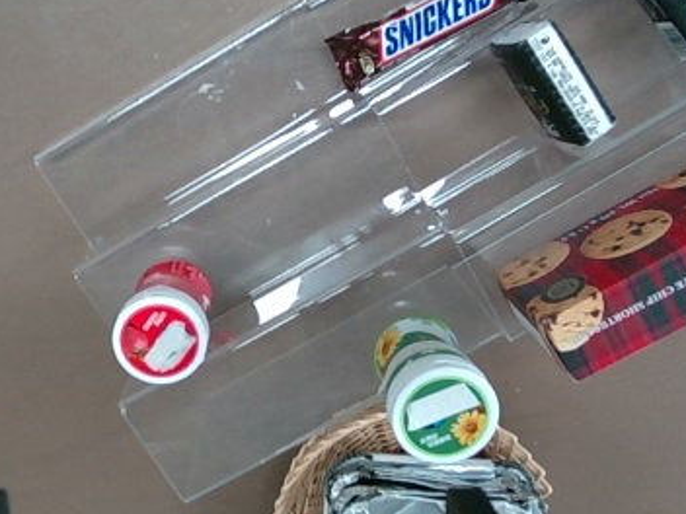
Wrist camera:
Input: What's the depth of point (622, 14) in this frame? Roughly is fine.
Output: Approximately 57cm
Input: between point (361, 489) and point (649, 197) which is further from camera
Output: Point (361, 489)
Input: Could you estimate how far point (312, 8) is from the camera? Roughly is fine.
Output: Approximately 54cm
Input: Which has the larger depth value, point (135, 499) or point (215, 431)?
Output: Point (135, 499)
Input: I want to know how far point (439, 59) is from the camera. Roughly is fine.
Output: Approximately 56cm
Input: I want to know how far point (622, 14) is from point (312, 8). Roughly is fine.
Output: Approximately 22cm
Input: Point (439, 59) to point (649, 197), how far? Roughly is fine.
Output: Approximately 17cm
